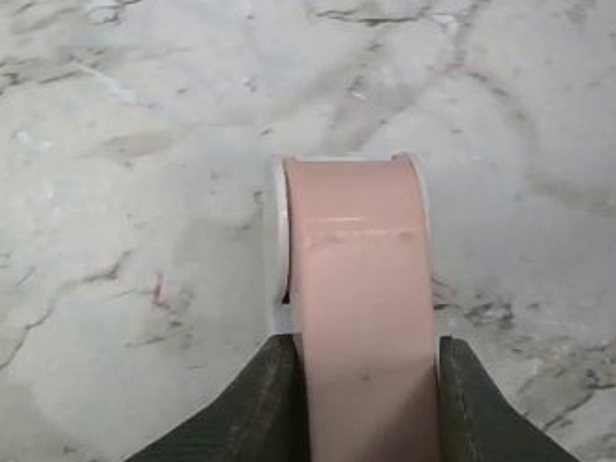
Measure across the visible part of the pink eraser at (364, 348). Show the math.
Real size ≈ 2.3 cm
Endpoints: (297, 351), (437, 346)
Size in pixels = sqrt((437 - 297)^2 + (351 - 346)^2) = 140 px
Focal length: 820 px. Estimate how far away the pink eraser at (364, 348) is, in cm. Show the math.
Depth = focal length * real size / size in pixels = 820 * 2.3 / 140 = 13.5 cm
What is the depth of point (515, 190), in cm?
20.7
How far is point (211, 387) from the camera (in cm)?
19.3
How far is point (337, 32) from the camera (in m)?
0.200
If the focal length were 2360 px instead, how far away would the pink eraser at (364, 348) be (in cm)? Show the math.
Depth = focal length * real size / size in pixels = 2360 * 2.3 / 140 = 38.8 cm
